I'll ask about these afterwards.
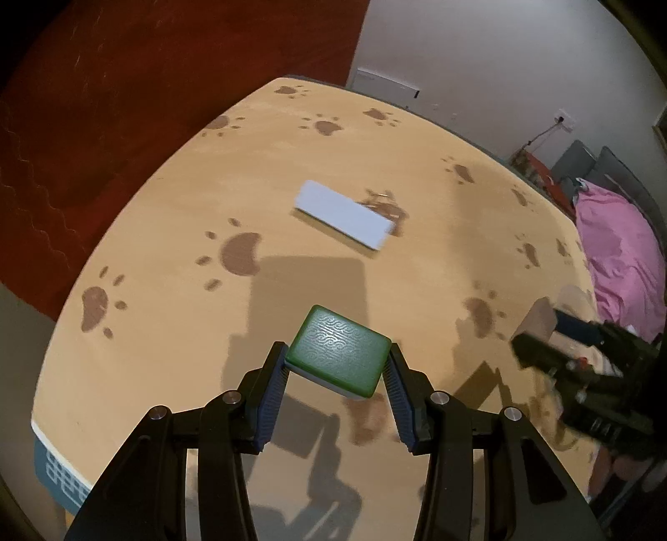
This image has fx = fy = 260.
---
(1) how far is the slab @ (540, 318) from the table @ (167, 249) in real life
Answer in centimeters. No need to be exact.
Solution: ~32 cm
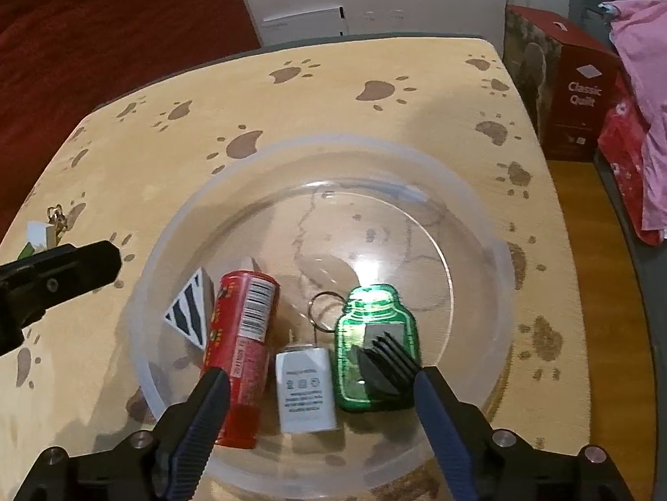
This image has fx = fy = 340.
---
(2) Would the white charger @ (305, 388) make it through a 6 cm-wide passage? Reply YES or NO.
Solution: YES
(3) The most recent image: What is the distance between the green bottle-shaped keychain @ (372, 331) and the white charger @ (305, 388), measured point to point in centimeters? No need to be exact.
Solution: ~4 cm
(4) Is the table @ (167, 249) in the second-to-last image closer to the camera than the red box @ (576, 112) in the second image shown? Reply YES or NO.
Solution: YES
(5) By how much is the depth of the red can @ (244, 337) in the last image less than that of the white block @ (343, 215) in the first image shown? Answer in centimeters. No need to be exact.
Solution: 7 cm
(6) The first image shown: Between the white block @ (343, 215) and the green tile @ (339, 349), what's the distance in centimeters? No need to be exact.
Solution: ~15 cm
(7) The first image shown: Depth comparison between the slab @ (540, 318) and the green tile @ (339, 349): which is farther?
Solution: the slab
